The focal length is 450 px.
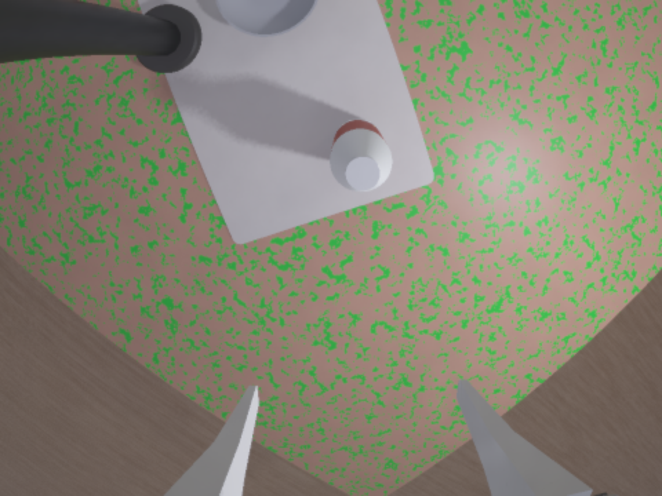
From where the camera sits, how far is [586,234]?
594 millimetres

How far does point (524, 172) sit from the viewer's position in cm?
56.6

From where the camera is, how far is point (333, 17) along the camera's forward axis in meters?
0.502

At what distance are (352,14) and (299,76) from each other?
101mm

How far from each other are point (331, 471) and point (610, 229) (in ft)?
2.104

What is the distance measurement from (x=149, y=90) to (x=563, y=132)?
555mm

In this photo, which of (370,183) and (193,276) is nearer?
(370,183)

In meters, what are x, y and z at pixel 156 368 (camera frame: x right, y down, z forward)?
(-0.294, 0.204, 0.708)

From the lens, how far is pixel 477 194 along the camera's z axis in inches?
22.86

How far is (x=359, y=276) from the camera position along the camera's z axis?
630mm

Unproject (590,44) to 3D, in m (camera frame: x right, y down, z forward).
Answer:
(0.348, -0.271, 0.496)

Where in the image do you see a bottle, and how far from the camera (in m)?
[362,164], 0.385 m

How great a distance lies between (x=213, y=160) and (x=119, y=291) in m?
0.267

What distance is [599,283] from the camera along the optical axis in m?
0.622

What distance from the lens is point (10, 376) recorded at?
196.9 centimetres

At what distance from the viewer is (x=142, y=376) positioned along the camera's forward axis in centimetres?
189.0
